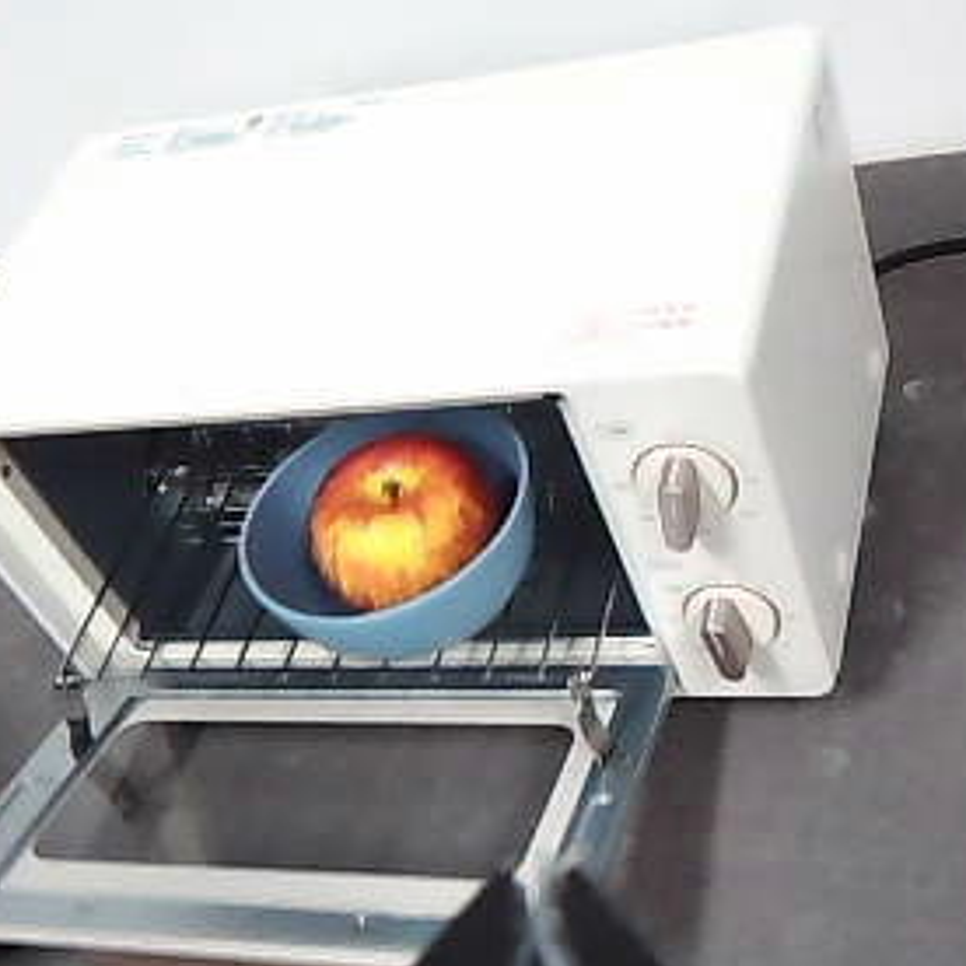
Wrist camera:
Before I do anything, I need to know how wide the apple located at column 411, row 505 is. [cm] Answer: 7.7
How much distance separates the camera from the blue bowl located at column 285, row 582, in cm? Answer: 62.1
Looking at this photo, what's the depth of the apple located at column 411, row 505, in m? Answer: 0.587
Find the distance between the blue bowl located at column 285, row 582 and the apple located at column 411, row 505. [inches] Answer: 2.7
